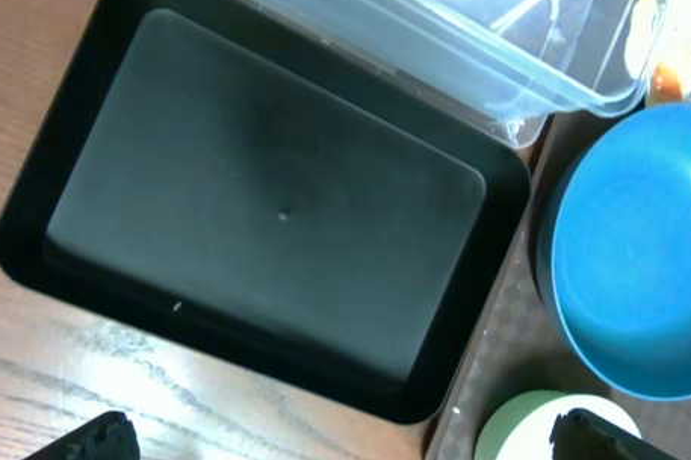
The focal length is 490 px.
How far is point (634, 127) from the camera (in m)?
0.328
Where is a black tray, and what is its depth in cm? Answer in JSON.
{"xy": [263, 209], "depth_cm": 31.6}
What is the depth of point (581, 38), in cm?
30.0
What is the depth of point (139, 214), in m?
0.300
